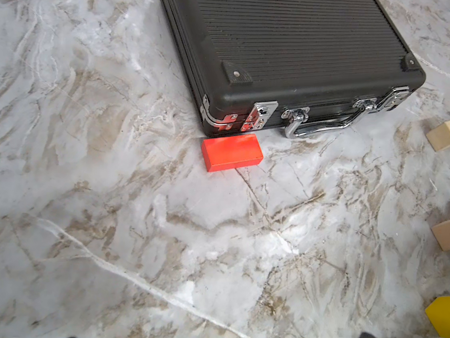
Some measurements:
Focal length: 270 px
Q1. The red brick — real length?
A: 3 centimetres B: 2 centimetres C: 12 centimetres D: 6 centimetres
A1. D

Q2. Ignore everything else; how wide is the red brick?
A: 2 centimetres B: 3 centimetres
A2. B

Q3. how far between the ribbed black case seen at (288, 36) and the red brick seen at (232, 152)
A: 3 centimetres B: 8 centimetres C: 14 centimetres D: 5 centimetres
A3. C

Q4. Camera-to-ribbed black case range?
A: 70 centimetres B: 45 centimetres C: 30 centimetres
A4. C

